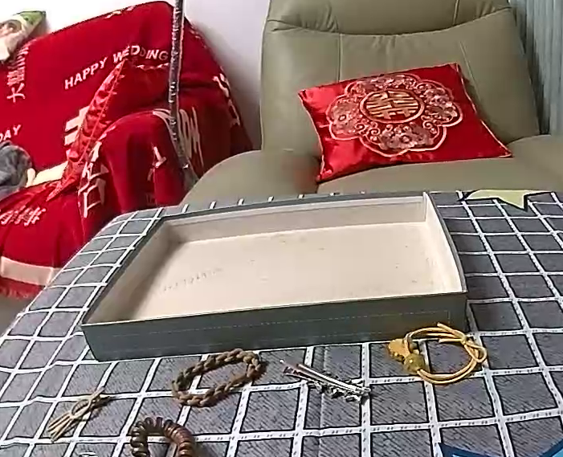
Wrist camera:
Is it the case that the surface at column 422, row 120 is closer to the camera than the surface at column 495, row 269?
Options: No | Yes
No

Estimate the distance between the camera and the surface at column 312, row 377.
Options: 14.7 cm | 30.3 cm
30.3 cm

In terms of distance from the camera, does the surface at column 303, row 85 exceed the surface at column 161, row 219?
Options: No | Yes
Yes

what's the real distance the surface at column 287, row 105 to the surface at column 161, row 219
Options: 87.7 cm | 131.6 cm
87.7 cm

Tell me the distance between the camera and the surface at column 525, row 294.
Options: 35.9 cm | 70.8 cm | 275.4 cm | 139.6 cm
35.9 cm

